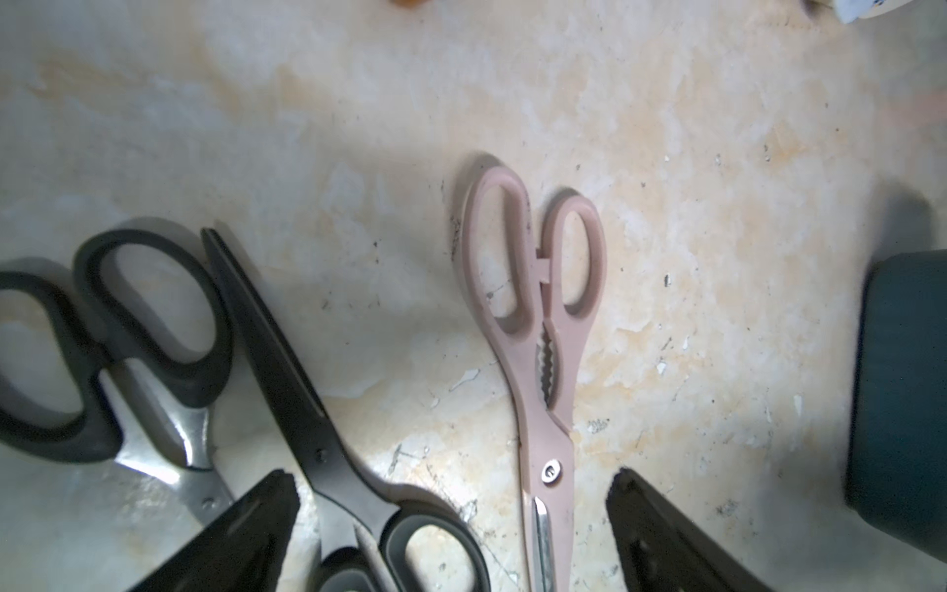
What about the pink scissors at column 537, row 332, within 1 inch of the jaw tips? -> no
